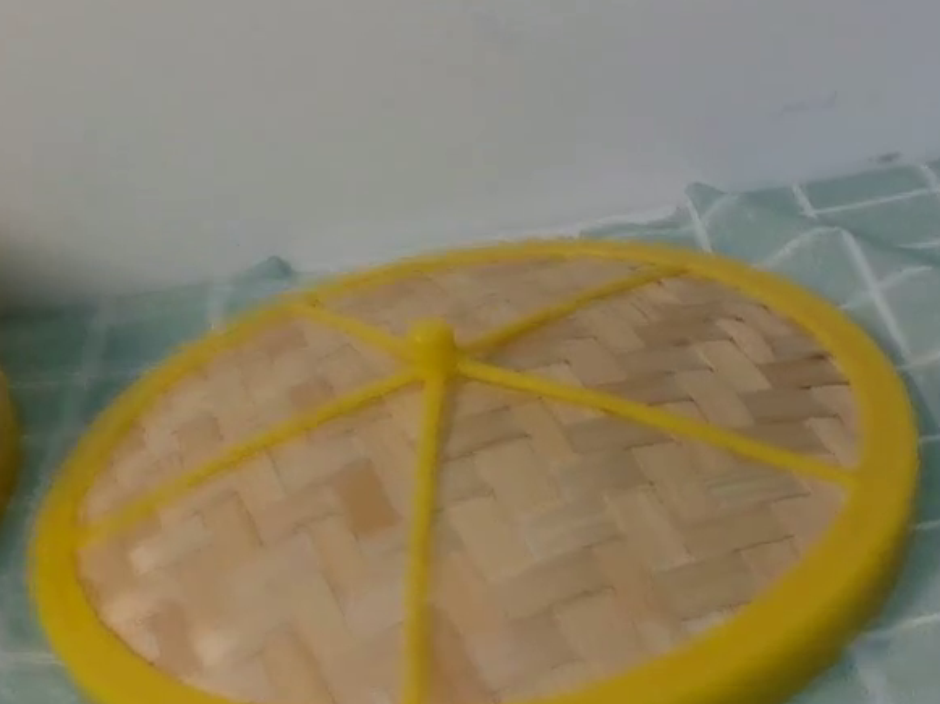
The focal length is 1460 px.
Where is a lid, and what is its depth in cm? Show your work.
Position in the image: (466, 486)
Edge pixels: (39, 592), (913, 452)
Apparent span = sqrt((913 - 39)^2 + (592 - 452)^2) = 885 px
Actual span: about 24.2 cm
Distance = focal length * actual span / apparent span = 1460 * 24.2 / 885 = 39.9 cm
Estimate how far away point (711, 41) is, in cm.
53.9
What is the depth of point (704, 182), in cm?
57.0
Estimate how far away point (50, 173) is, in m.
0.569
